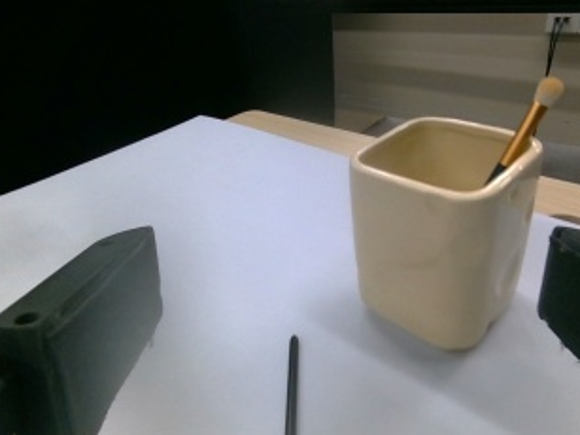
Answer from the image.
How much deeper does point <569, 104> sit in the image than point <543, 233>?
88 cm farther.
Using depth, how far is point <569, 104> from point <133, 407>?
140 cm
So how far is point <543, 233> from point <492, 33>?
About 118 cm apart.
Point <133, 407> nearer to the lens than point <492, 33>? Return a boolean.
true
Checking: how far is point <439, 341> from my camera right now?
Roughly 23 cm from the viewpoint.
Based on this photo, what's the distance between point <356, 318> and point <452, 182>?
Close to 11 cm.
